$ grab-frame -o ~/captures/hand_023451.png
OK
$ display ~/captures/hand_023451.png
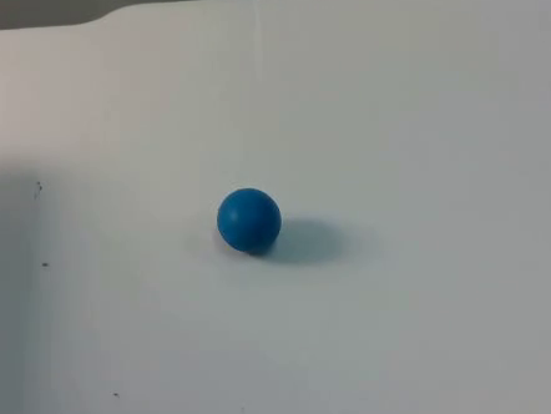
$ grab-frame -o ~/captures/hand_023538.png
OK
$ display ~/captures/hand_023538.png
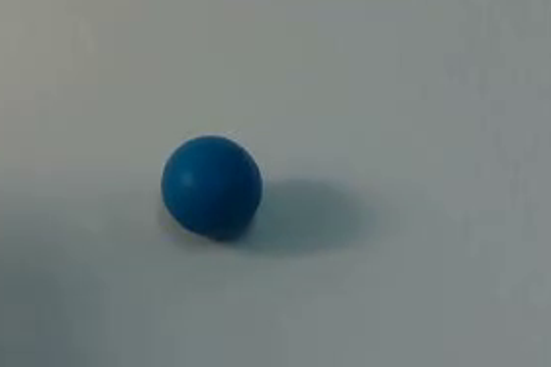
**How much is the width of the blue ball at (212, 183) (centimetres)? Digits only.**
4.4

